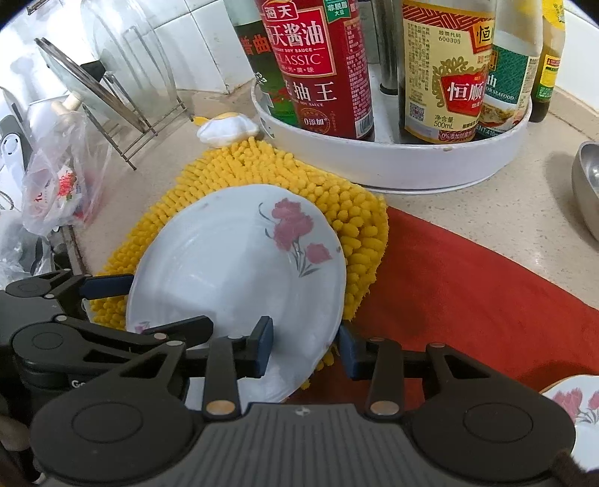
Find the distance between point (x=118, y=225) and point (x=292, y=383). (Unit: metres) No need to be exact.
0.30

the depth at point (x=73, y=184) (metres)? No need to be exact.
0.30

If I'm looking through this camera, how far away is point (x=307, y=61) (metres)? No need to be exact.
0.14

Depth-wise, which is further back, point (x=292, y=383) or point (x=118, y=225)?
point (x=118, y=225)

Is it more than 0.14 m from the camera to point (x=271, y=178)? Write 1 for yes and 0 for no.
1

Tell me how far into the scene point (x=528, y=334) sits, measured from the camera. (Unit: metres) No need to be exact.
0.14

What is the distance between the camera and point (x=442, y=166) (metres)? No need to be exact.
0.17

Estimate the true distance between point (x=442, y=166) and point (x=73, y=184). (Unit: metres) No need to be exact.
0.45

